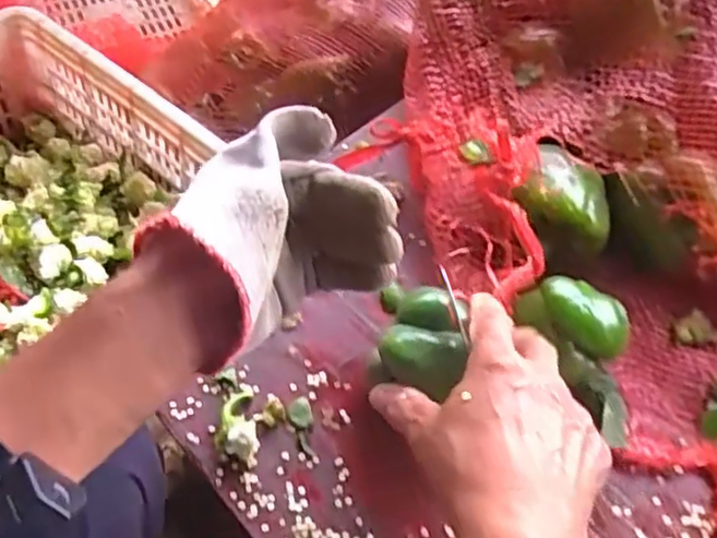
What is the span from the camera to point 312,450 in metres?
0.48

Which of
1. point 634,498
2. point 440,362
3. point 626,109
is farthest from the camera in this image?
point 626,109

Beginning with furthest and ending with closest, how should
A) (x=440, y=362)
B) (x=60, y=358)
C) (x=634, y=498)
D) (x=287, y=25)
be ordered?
1. (x=287, y=25)
2. (x=634, y=498)
3. (x=440, y=362)
4. (x=60, y=358)

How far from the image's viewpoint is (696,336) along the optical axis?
22.05 inches

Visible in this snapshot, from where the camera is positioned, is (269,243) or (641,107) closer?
(269,243)

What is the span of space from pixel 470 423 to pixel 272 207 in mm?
150

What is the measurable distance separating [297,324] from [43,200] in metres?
0.38

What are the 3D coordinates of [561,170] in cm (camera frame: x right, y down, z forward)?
(14.4, -7.6, 54.0)

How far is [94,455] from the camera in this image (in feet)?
1.02

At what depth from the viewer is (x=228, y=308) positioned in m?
0.32

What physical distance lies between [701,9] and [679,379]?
267 millimetres

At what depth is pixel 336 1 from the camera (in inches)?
30.50

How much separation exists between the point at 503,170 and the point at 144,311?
31.1 cm

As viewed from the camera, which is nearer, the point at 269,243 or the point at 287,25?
the point at 269,243

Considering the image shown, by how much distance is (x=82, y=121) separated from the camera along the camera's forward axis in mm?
825

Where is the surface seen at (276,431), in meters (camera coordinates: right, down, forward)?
(-0.059, 0.106, 0.479)

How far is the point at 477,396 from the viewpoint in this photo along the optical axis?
382 millimetres

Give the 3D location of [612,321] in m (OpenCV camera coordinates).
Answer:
(0.156, 0.029, 0.492)

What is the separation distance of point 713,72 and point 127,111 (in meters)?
0.56

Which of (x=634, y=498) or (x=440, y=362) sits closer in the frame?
(x=440, y=362)

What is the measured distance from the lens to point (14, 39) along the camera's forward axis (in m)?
0.75

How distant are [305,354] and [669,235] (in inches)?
10.59

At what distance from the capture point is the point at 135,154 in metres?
0.76
